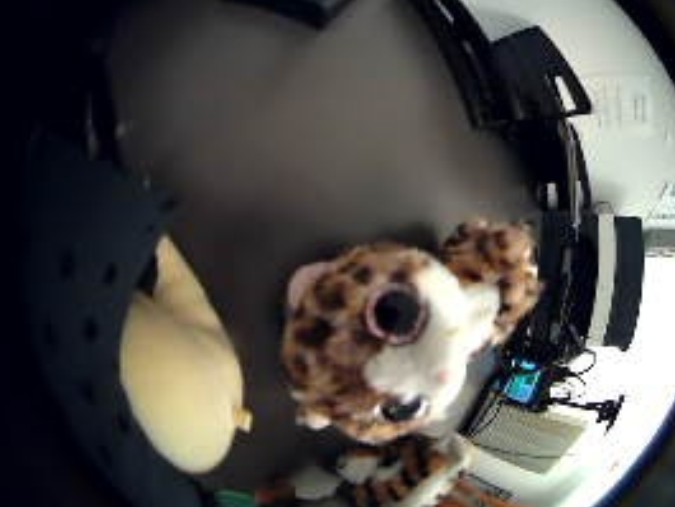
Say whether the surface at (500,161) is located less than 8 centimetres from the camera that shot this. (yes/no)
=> No
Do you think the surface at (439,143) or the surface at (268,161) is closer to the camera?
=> The surface at (268,161)
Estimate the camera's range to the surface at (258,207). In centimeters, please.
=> 9.0 centimetres
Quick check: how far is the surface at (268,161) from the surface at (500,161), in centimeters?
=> 27.9 centimetres
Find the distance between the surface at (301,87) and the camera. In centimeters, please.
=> 8.8 centimetres
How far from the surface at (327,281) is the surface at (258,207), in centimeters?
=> 4.9 centimetres
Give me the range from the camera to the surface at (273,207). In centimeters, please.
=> 9.3 centimetres
